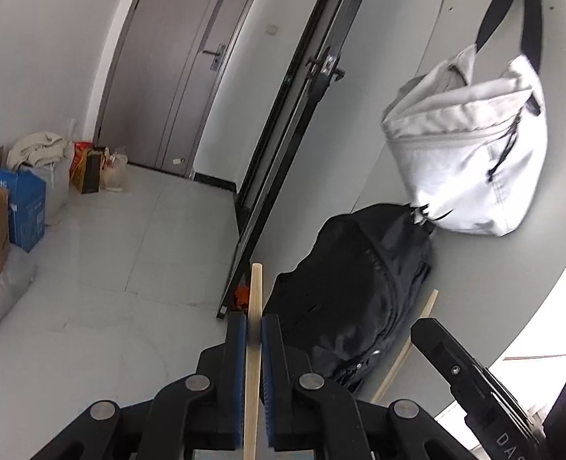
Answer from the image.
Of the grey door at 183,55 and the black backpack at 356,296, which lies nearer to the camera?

black backpack

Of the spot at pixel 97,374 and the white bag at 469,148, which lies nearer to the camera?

white bag at 469,148

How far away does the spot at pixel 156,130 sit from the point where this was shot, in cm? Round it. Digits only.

212

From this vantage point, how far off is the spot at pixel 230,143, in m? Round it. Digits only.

2.29

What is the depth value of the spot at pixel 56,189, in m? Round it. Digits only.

1.08

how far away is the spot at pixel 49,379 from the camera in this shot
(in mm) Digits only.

594

